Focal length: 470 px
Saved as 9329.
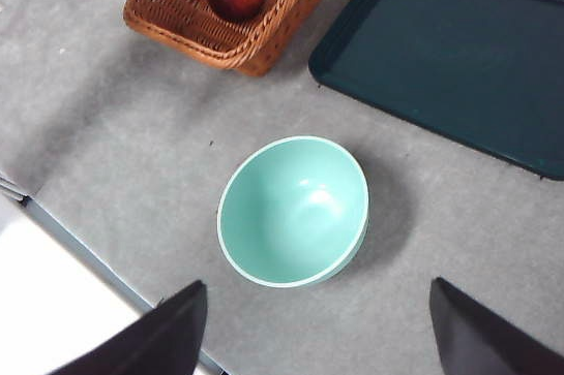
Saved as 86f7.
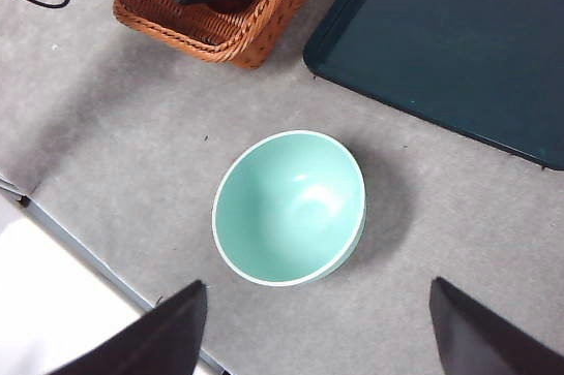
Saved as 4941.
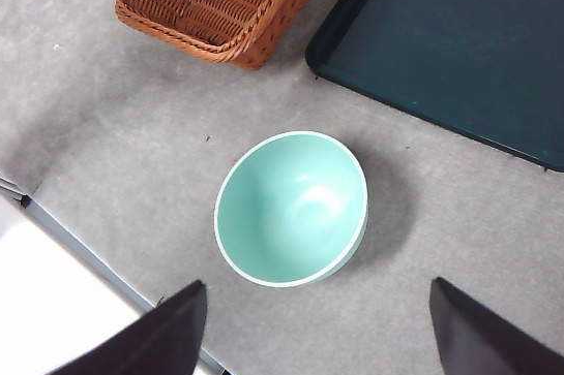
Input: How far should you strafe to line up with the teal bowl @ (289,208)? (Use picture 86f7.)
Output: left 2 cm
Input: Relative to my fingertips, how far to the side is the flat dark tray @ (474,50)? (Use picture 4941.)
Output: right 13 cm
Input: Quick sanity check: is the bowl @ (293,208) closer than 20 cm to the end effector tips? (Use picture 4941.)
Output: no
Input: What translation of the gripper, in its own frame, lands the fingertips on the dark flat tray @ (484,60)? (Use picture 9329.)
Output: right 14 cm / up 2 cm / forward 31 cm
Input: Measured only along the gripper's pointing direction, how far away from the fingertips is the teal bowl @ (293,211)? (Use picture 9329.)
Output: 26 cm
